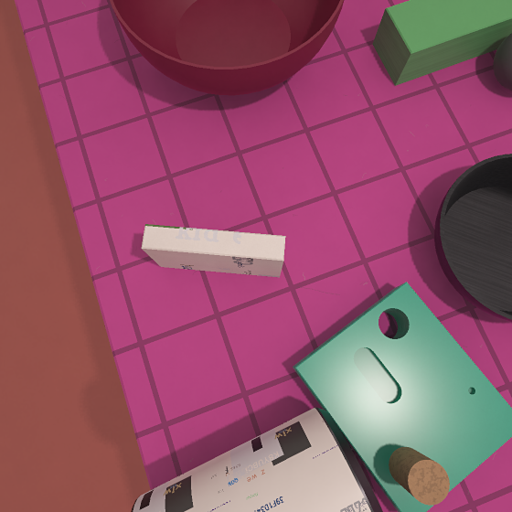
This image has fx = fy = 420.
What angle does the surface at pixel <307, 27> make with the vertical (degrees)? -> 43
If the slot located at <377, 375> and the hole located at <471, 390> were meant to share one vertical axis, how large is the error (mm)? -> 54
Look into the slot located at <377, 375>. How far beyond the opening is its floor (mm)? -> 5
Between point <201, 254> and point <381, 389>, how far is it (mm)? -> 129
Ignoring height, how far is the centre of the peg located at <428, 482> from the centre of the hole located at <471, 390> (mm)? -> 56
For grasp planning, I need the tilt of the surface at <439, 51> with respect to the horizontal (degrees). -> 90
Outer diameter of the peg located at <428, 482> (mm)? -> 20
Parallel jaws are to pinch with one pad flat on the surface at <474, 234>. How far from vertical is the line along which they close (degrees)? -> 0
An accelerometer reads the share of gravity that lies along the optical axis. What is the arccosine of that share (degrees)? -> 14
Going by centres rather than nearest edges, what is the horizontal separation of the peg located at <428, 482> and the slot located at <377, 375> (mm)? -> 50
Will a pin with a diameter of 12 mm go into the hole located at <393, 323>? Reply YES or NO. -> YES
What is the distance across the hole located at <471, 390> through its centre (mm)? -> 4
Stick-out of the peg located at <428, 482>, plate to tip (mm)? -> 30
